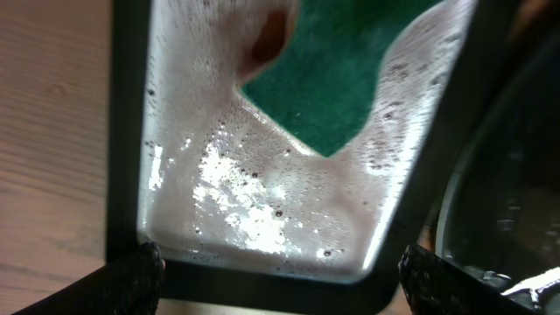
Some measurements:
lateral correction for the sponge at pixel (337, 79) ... right by 29 millimeters
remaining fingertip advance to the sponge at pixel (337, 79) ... 80 millimeters
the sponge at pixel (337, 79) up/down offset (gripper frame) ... up by 44 millimeters
